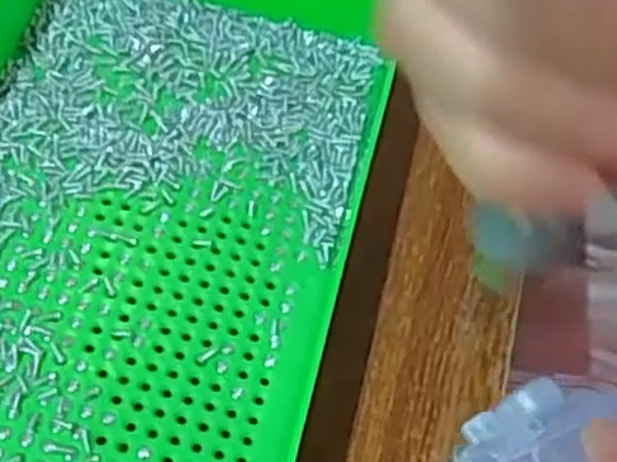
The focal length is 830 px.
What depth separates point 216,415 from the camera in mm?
252

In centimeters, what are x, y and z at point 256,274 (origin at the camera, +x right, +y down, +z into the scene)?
(-1.8, 1.5, 28.4)

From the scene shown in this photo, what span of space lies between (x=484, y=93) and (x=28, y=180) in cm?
17.6

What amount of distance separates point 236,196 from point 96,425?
3.90 inches

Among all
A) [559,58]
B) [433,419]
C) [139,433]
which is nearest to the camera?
[559,58]

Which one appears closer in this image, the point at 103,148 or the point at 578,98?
the point at 578,98

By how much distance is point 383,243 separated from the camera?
1.036 ft

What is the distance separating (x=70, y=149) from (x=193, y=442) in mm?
119

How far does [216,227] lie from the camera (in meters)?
0.292

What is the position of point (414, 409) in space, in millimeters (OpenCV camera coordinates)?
(35, 60, 280)

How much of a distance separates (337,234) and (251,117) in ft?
0.192

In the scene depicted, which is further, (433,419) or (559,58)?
(433,419)

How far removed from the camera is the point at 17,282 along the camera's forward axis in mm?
263

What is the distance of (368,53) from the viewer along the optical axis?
1.145 feet

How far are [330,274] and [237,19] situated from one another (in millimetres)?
122

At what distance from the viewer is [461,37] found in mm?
165

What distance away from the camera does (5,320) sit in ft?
0.835

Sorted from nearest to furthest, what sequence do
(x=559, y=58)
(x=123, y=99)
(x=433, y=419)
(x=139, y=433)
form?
(x=559, y=58)
(x=139, y=433)
(x=433, y=419)
(x=123, y=99)

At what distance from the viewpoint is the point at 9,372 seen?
0.244m

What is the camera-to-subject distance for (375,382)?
28.3 cm

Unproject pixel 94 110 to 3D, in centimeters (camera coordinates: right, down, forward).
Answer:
(-8.0, -4.5, 31.0)

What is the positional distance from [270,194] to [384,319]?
60mm
